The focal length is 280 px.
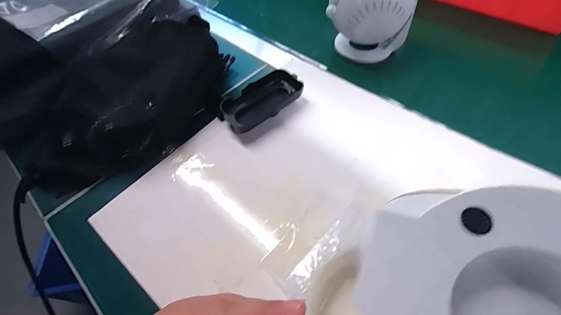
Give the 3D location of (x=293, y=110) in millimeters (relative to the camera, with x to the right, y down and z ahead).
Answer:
(17, -64, 381)

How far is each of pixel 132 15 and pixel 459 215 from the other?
0.456 m

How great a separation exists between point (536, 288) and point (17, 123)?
49.3 centimetres

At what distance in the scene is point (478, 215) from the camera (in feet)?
0.353

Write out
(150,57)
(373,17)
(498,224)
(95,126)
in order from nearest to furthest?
(498,224)
(95,126)
(150,57)
(373,17)

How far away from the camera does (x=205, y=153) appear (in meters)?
0.351

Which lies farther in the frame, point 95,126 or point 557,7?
point 557,7

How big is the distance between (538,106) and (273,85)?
36.4 centimetres

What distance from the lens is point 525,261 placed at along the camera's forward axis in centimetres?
11.3

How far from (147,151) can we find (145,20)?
0.640 ft

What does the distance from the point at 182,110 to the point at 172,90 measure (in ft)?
0.089

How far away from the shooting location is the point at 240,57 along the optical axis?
1.475ft

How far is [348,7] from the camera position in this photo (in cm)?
38.1

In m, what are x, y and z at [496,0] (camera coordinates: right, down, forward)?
(0.351, -0.256, 0.449)

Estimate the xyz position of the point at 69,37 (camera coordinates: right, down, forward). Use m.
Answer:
(-0.263, -0.150, 0.355)

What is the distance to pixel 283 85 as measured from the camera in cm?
39.5

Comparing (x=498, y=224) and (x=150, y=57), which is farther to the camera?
(x=150, y=57)

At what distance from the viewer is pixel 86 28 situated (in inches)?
14.45

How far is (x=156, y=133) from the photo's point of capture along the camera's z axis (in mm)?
349

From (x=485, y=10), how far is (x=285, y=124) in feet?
1.322

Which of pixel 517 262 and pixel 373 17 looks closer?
pixel 517 262

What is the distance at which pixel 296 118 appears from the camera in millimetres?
381

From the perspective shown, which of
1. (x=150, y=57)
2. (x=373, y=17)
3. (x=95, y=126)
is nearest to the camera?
(x=95, y=126)
